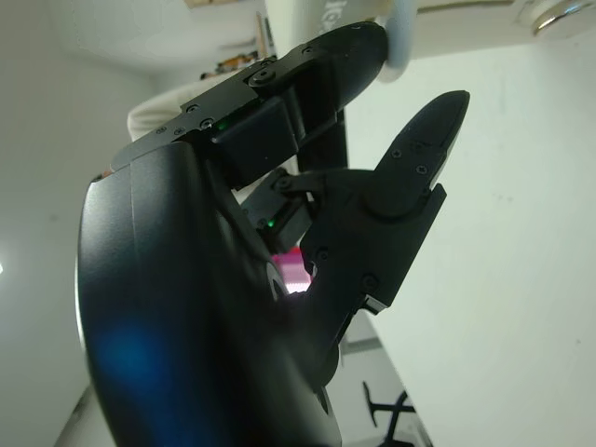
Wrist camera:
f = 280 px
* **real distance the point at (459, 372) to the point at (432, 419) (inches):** 7.7
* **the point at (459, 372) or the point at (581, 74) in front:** point at (581, 74)
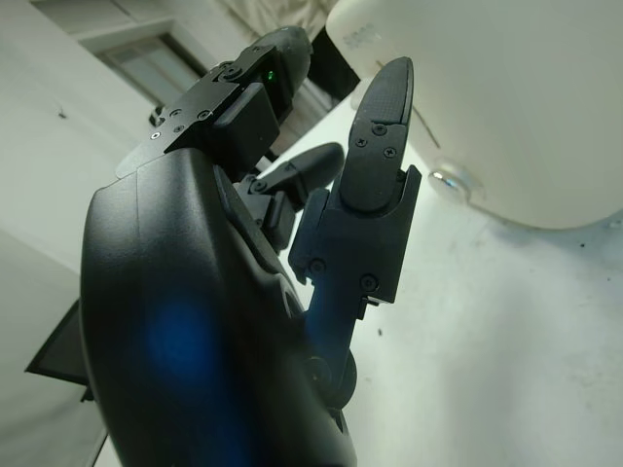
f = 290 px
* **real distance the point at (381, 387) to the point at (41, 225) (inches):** 58.0
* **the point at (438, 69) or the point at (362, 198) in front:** point at (362, 198)
